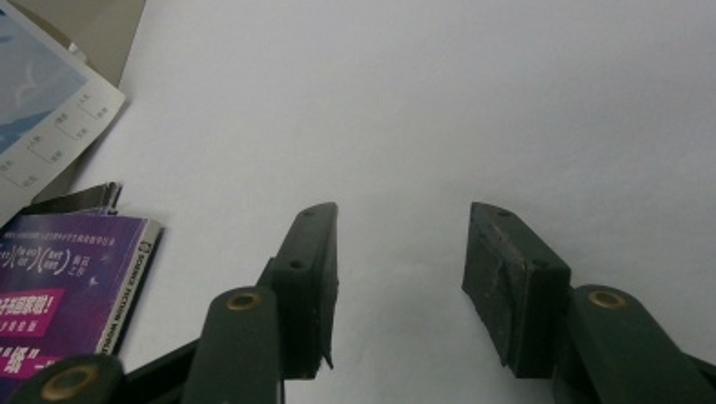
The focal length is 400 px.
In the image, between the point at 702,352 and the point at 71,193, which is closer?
the point at 702,352

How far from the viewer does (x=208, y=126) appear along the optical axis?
22.2cm

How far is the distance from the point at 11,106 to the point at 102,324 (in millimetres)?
189

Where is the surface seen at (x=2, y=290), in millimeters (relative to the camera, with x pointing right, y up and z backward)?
(-202, -50, -228)

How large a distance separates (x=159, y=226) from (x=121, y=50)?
21.7cm

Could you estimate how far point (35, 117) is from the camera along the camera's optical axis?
0.916 ft

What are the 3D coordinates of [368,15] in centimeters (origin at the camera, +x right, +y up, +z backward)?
(0.5, 8.7, -18.5)

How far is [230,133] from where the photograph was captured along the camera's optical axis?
8.16 inches

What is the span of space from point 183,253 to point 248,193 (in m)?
0.044

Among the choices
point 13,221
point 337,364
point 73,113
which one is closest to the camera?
point 337,364

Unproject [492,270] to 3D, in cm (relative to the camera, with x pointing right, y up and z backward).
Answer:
(2.8, -1.4, -8.0)

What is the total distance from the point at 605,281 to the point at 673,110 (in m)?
0.049

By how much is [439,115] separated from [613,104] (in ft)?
0.174

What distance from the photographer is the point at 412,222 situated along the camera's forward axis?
0.130 meters

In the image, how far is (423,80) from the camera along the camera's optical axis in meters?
0.151

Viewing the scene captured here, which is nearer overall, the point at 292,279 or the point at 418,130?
the point at 292,279

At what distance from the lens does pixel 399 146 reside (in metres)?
0.145

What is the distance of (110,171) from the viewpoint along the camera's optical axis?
0.267 m

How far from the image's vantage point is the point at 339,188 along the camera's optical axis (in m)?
0.152

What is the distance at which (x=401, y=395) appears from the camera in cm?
10.9

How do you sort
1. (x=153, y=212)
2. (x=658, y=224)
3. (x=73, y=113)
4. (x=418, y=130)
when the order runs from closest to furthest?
(x=658, y=224)
(x=418, y=130)
(x=153, y=212)
(x=73, y=113)

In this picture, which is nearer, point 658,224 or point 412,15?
point 658,224

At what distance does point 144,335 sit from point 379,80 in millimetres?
153
